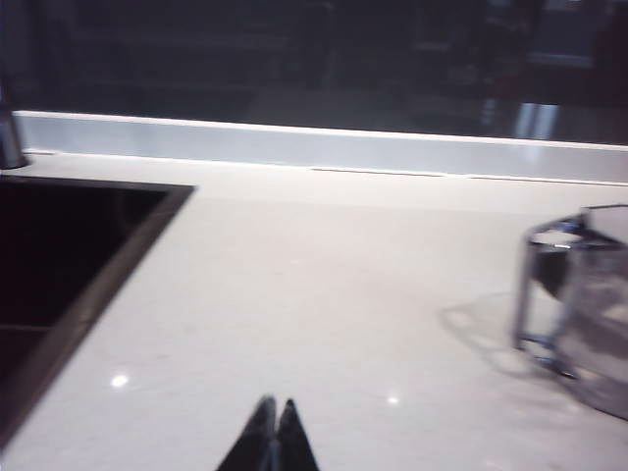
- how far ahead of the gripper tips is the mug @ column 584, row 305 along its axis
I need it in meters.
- 0.131 m
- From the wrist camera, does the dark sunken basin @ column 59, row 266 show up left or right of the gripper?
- left
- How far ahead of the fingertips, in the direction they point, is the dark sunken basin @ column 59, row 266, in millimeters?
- 246 mm
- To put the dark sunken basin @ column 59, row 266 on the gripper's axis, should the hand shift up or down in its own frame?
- down
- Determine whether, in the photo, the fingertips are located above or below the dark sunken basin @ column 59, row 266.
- below
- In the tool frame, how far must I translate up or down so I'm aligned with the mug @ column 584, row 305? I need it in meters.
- 0.071 m down
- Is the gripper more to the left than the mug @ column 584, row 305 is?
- yes
